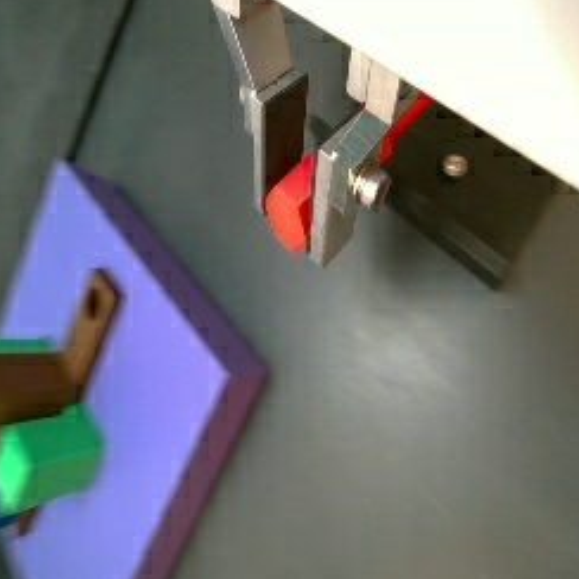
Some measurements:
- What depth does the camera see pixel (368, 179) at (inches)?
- 4.6 inches
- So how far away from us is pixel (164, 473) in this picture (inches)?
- 9.4 inches
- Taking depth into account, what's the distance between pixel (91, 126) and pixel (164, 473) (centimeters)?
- 30.0 centimeters
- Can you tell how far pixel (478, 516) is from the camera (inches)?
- 8.2 inches
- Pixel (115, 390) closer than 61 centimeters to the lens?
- Yes
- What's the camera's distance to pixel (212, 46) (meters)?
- 0.322 meters
